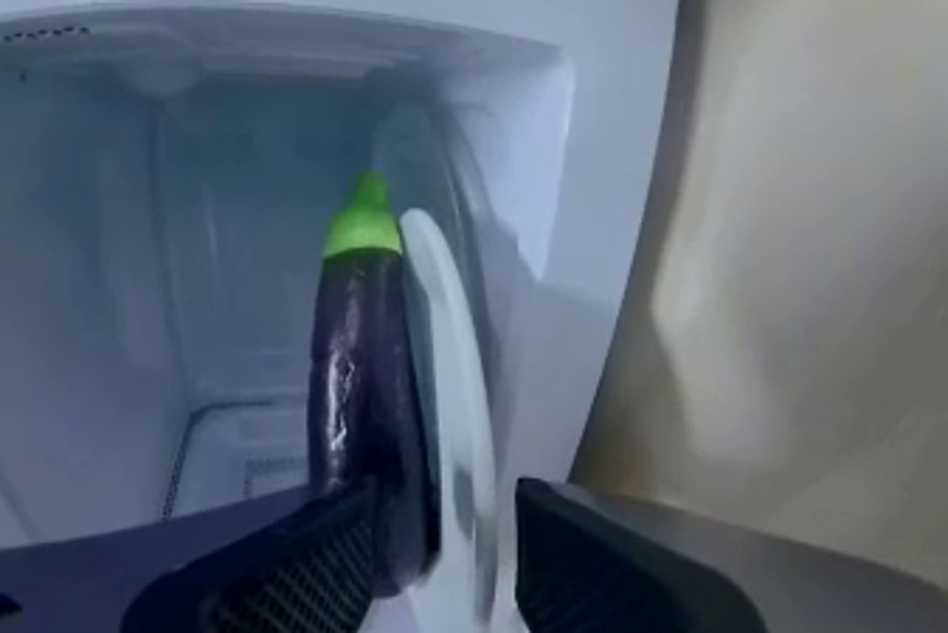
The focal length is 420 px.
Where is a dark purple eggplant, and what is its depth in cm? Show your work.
Pixel: (361, 367)
Opposite edges: (311, 393), (414, 380)
Size in pixels = √((414 - 311)² + (393 - 380)²) = 104 px
True size ≈ 3.2 cm
Depth = focal length · true size / size in pixels = 420 · 3.2 / 104 = 12.9 cm
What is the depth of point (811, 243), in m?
0.077
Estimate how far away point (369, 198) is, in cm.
13.4
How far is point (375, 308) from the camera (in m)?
0.125
